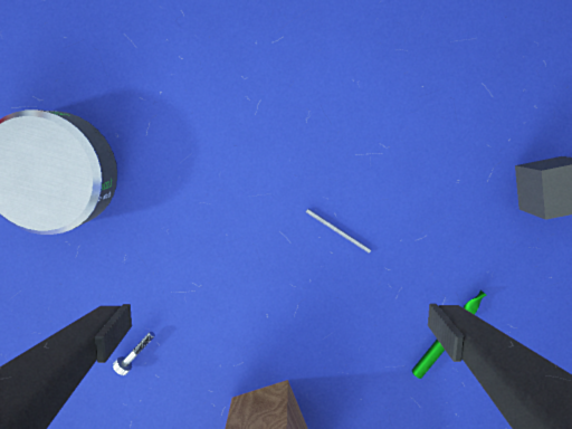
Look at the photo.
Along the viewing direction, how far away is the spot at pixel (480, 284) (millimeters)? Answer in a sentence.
The distance between the lens and the spot at pixel (480, 284) is 326 millimeters.
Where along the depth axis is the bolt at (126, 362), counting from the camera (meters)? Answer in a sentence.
Measured from the camera, the bolt at (126, 362) is 0.336 meters away.
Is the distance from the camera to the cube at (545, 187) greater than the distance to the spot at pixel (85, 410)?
no
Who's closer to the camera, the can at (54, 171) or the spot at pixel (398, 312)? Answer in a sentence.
Comparing the can at (54, 171) and the spot at pixel (398, 312), the smaller distance from the camera belongs to the can at (54, 171).
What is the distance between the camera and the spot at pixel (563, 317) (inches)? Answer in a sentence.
From the lens, the spot at pixel (563, 317) is about 13.0 inches away.
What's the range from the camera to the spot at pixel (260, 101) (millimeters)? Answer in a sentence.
From the viewpoint of this photo, the spot at pixel (260, 101) is 300 millimeters away.
